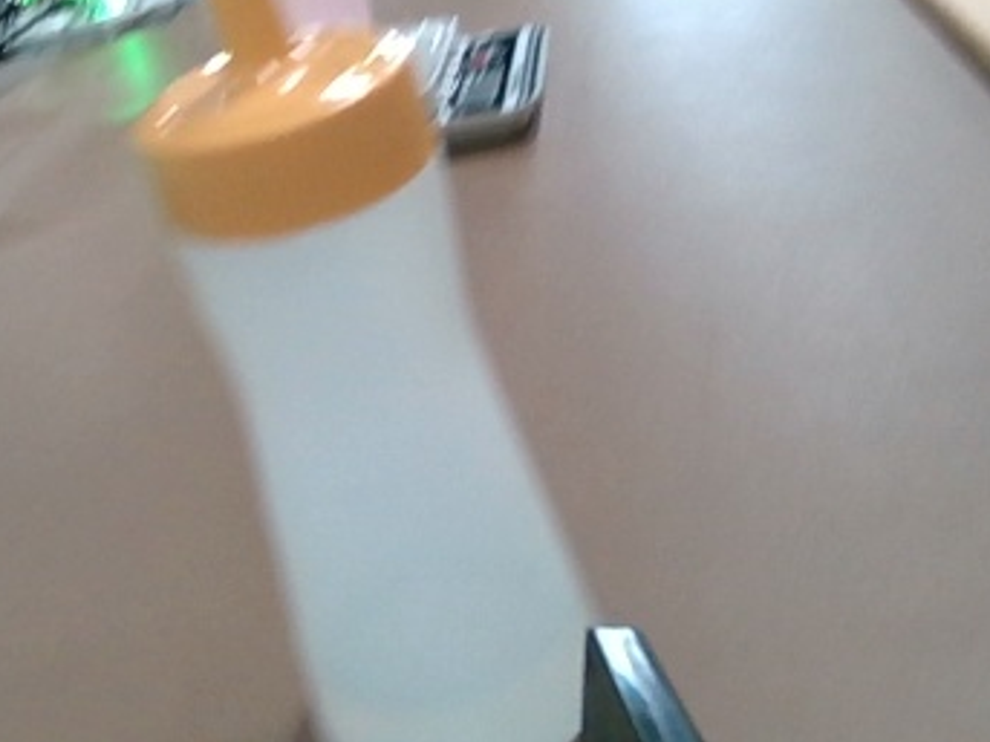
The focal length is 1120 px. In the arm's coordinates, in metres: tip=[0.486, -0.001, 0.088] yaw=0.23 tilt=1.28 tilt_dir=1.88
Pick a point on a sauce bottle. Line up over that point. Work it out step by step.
Sauce bottle: pixel (347, 443)
Going straight down, the gripper lands: below the picture
Error right in the picture: about 0.014 m
Error up in the picture: about 0.047 m
Picture right, in the arm's axes = (cos(yaw), sin(yaw)) = (cos(0.23), sin(0.23)) = (0.974, 0.228)
Picture up, in the arm's axes = (-sin(yaw), cos(yaw)) = (-0.228, 0.974)
Move = error right * picture right + error up * picture up = 0.014 * (0.974, 0.228) + 0.047 * (-0.228, 0.974) = (0.003, 0.049) m
Goal = tip + move = (0.486, -0.001) + (0.003, 0.049) = (0.489, 0.048) m
Length of the move = sqrt(0.003^2 + 0.049^2) = 0.049 m
Lined up before moving (within 0.02 m)? 0.049 >= 0.02, so no
